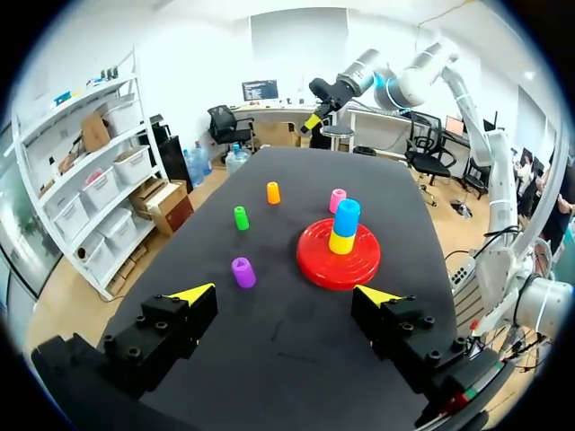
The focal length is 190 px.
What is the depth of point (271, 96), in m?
2.510
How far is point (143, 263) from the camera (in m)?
1.323
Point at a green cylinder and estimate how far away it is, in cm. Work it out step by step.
Pixel: (243, 224)
Edge pixels: (238, 206), (244, 229)
Size in pixels = sqrt((244 - 238)**2 + (229 - 206)**2) = 24 px
Real size ~ 5.9 cm
Depth = focal length * real size / size in pixels = 190 * 5.9 / 24 = 46.7 cm
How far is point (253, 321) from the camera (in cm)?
28.5
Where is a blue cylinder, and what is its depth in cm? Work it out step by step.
Pixel: (348, 211)
Edge pixels: (344, 236), (350, 199)
Size in pixels = sqrt((350 - 344)**2 + (236 - 199)**2) = 37 px
Real size ~ 6.6 cm
Depth = focal length * real size / size in pixels = 190 * 6.6 / 37 = 33.9 cm
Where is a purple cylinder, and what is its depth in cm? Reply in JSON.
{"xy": [243, 269], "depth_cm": 31.3}
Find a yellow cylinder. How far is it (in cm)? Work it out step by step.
Pixel: (340, 244)
Edge pixels: (328, 241), (352, 245)
Size in pixels = sqrt((352 - 328)**2 + (245 - 241)**2) = 24 px
Real size ~ 4.7 cm
Depth = focal length * real size / size in pixels = 190 * 4.7 / 24 = 37.2 cm
